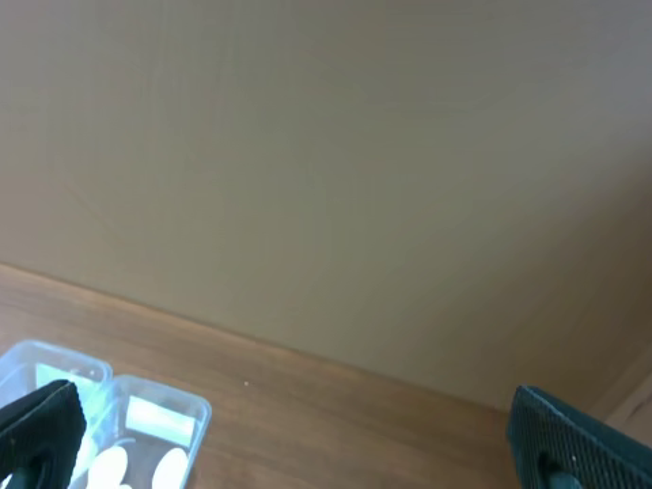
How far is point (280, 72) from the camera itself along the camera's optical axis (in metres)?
0.555

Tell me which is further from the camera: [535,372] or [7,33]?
[535,372]

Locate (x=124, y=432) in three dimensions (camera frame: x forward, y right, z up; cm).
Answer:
(56.5, -26.8, -25.0)

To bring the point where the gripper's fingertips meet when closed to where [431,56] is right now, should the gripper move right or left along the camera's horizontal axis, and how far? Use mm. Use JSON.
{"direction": "right", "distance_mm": 130}

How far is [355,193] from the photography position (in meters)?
0.630

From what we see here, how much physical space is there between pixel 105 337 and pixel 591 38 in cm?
78.0

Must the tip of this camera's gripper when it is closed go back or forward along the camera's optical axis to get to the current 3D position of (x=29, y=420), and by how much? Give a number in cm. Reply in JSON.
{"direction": "back", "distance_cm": 2.2}

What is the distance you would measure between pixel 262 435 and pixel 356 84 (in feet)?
1.631

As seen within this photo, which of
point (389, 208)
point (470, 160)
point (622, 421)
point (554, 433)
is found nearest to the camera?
point (554, 433)

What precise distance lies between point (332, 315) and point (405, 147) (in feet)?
1.015

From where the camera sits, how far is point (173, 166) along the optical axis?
0.639 m

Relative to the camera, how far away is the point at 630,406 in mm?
751

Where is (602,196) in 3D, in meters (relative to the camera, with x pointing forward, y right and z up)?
(0.595, 0.358, 0.063)

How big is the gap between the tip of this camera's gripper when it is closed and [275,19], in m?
0.527

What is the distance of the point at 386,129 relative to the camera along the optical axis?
0.578 m

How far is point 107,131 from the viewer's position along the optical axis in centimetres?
62.0

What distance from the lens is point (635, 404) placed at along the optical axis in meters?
0.745

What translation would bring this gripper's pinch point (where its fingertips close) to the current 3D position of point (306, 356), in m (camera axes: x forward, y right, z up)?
(0.699, -0.030, -0.167)

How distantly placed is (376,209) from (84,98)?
444mm

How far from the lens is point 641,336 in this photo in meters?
0.701

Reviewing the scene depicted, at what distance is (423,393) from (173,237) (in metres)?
0.512

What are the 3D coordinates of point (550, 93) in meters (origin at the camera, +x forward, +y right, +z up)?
(0.536, 0.264, 0.179)

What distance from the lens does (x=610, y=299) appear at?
675 mm

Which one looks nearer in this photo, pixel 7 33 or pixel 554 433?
pixel 554 433

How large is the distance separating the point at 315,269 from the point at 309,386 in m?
0.200

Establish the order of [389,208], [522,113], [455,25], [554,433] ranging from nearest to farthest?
1. [554,433]
2. [455,25]
3. [522,113]
4. [389,208]

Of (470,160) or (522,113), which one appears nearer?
(522,113)
